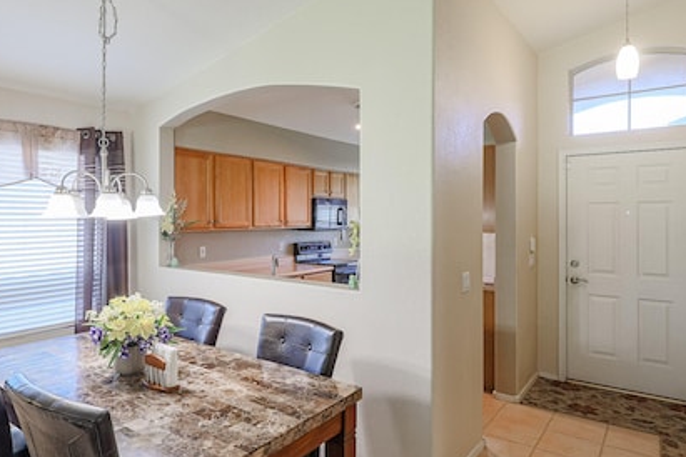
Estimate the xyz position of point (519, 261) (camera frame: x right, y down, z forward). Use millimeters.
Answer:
(1387, 263, 3818)

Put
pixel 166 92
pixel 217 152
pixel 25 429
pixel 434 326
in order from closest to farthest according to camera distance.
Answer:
pixel 25 429 < pixel 434 326 < pixel 166 92 < pixel 217 152

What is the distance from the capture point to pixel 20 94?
3.33m

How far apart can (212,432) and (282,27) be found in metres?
2.51

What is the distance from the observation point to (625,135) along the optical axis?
13.5ft

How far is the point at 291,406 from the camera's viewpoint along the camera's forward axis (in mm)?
1690

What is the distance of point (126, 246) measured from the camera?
3.95 meters

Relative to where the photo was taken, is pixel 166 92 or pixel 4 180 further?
pixel 166 92

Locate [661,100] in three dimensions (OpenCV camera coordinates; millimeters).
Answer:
(2574, -1045, 4036)

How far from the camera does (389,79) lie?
8.27ft

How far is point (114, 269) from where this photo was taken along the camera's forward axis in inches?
152

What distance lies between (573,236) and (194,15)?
12.0 feet

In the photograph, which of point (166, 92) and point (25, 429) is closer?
point (25, 429)

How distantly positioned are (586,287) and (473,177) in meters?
2.10

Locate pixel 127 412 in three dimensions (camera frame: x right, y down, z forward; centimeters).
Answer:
(-80, 68, 159)

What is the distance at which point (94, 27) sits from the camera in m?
2.73

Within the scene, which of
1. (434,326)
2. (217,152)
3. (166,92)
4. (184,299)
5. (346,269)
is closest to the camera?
(434,326)

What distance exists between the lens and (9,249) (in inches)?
129

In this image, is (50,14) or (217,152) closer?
(50,14)

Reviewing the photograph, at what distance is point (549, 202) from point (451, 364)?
239cm

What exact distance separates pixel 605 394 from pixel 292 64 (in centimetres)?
372

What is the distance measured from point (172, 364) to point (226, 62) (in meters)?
2.38

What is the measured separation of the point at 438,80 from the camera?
2424 mm
